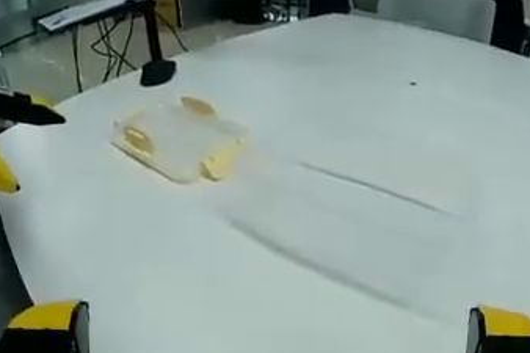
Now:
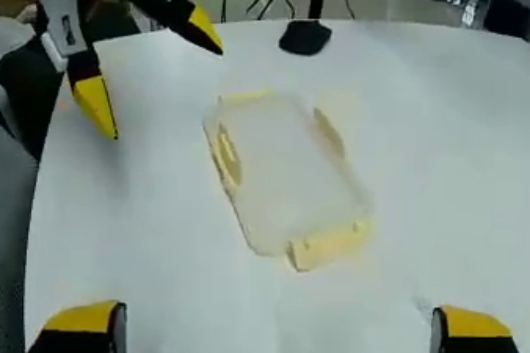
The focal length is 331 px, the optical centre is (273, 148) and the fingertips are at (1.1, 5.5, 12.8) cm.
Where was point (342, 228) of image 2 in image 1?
[230, 144]
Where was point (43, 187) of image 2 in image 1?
[8, 217]
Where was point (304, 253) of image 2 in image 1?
[213, 165]
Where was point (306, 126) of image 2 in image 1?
[178, 114]
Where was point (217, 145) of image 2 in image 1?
[126, 141]
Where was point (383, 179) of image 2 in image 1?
[248, 117]
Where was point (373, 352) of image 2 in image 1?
[289, 197]
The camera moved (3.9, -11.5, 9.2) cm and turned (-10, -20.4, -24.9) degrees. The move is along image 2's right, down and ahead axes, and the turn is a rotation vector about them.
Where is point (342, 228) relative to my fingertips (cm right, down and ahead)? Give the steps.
Match in image 1: (230, 144)
Lens distortion: small
Corrected for the turn = (230, 144) rotated by (10, 20.4, 24.9) degrees = (365, 94)
Parallax in y = 94 − 228 = -134 px
Pixels from centre = 94 − 148 = -54 px
Depth = (focal length × move down − pixels from centre × move ahead) / parallax = (331 × (-11.5) − (-54) × 9.2) / (-134) = (-3806.5 − (-496.8)) / (-134) = -3309.7 / (-134) = 24.7 cm
Right of the camera ≈ 5.3 cm
Down from the camera ≈ 6.2 cm
Offset = (right, down, depth) − fingertips = (5.3, 6.2, 24.7) − (1.1, 5.5, 12.8) = (4.2, 0.7, 11.9) cm
Between the fingers? no
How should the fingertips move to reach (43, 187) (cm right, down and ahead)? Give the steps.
Match in image 1: (8, 217)
Lens distortion: too large to triangulate
Estimated depth ≈ 24.7 cm
Right of the camera ≈ -21.0 cm
Down from the camera ≈ 3.6 cm
Offset = (right, down, depth) − fingertips = (-21.0, 3.6, 24.7) − (1.1, 5.5, 12.8) = (-22.1, -1.9, 11.9) cm
Between the fingers? no
